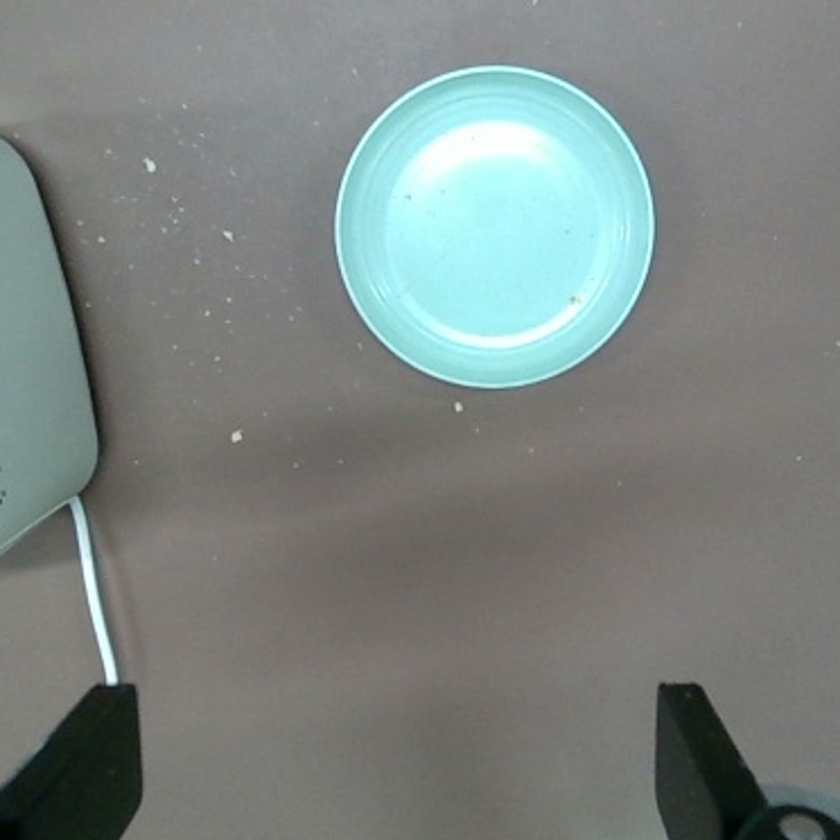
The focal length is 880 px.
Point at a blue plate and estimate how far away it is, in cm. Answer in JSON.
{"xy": [497, 215], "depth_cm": 55.9}
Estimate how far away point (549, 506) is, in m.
0.603
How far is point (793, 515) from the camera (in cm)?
60.7
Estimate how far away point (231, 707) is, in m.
0.630
